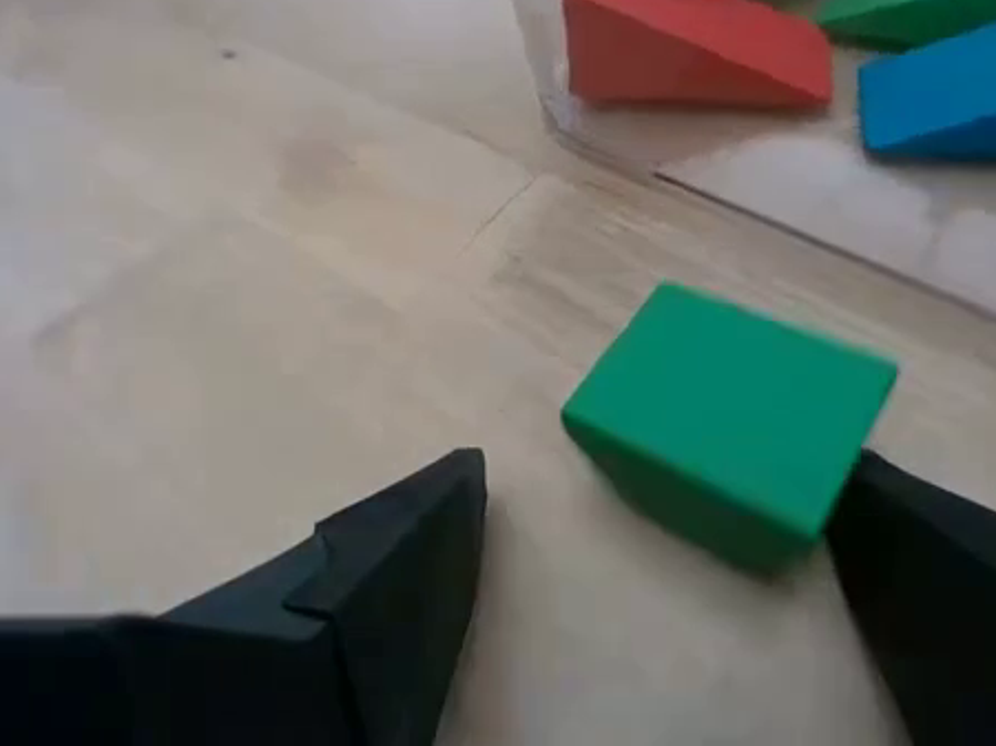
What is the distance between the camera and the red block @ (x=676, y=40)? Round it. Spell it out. fifteen centimetres
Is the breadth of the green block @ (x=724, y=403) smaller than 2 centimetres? nope
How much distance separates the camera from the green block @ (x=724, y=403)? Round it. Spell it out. nine centimetres
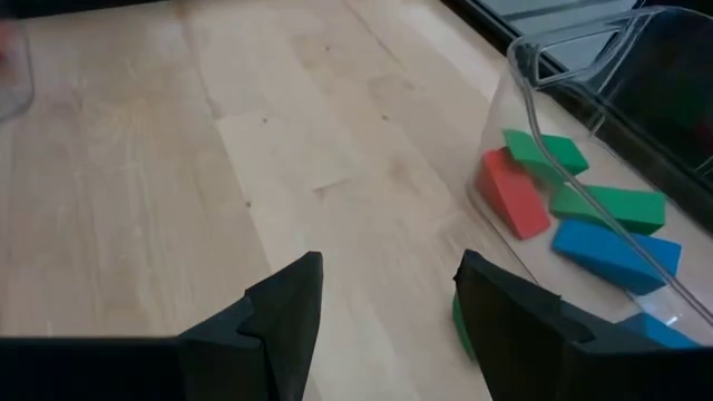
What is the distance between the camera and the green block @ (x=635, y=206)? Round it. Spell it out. twenty-four centimetres
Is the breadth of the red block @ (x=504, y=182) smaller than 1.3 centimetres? nope
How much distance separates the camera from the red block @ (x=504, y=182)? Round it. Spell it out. twenty-five centimetres
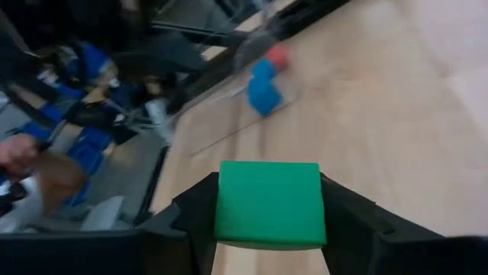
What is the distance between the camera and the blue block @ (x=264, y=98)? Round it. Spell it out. thirty-three centimetres
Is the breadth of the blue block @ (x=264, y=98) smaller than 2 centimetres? nope
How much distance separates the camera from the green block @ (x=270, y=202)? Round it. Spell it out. nine centimetres
